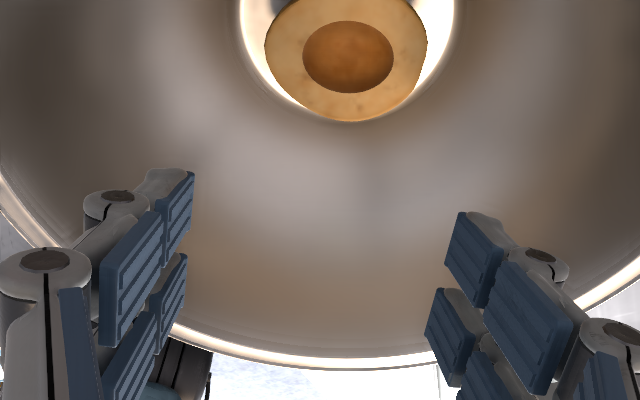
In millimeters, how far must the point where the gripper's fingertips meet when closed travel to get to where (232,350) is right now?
112

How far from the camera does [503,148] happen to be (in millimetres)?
254

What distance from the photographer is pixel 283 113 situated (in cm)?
28.4

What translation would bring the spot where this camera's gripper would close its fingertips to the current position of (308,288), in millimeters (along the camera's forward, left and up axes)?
(120, 6, -24)

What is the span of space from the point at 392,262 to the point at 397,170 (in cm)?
5.4

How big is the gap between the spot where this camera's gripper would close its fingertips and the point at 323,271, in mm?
127

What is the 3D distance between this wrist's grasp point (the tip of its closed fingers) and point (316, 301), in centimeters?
12.0

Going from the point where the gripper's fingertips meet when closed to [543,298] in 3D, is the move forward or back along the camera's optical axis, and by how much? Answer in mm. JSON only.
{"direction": "back", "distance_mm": 39}

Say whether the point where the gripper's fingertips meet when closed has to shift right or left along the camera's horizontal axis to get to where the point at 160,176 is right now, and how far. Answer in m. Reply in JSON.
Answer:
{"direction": "left", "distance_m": 0.045}

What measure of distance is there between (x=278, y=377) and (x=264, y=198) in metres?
2.119

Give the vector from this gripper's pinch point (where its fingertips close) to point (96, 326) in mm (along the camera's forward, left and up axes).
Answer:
(-25, 56, -7)

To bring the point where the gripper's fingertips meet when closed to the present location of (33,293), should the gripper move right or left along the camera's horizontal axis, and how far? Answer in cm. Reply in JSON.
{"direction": "left", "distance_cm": 4.7}

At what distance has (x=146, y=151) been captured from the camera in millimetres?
241

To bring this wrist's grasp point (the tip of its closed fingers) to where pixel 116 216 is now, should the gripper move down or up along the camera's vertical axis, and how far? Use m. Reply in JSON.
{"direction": "up", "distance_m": 0.021}

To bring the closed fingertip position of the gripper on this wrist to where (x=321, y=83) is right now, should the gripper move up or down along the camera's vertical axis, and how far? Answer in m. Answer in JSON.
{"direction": "up", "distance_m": 0.081}

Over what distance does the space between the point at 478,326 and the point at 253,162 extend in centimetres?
16.9

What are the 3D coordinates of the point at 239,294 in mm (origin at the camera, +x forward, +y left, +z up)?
(253, 42, -49)

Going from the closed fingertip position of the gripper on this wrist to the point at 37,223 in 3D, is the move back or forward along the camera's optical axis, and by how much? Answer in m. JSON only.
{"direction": "forward", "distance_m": 0.040}

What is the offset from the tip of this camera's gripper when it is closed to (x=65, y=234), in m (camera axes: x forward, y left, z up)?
(0.051, 0.103, 0.010)

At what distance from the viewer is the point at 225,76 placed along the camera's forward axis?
0.862 ft
